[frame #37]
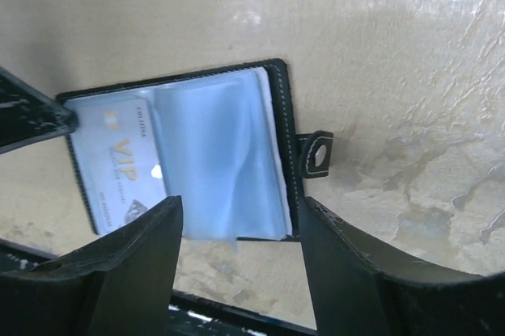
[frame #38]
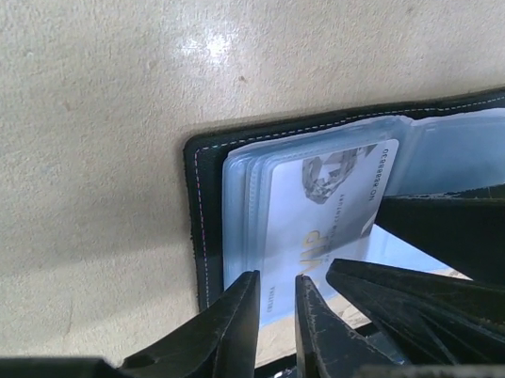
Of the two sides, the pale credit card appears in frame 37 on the left.
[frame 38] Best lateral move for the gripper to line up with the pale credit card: right.
